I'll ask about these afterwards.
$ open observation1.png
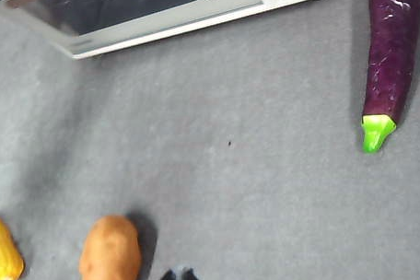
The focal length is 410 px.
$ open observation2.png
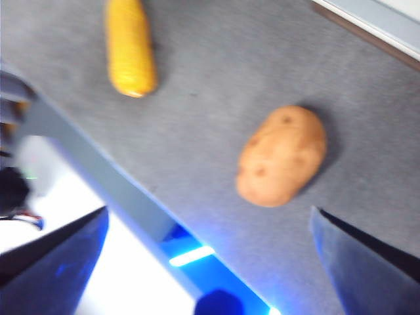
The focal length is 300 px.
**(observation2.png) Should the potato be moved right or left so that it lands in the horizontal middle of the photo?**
left

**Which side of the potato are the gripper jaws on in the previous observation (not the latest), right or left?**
right

